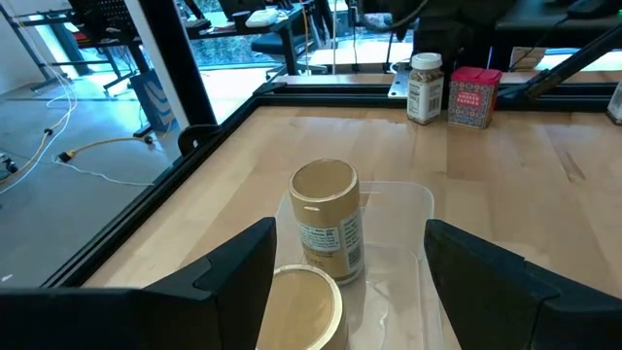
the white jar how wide 5.1 centimeters
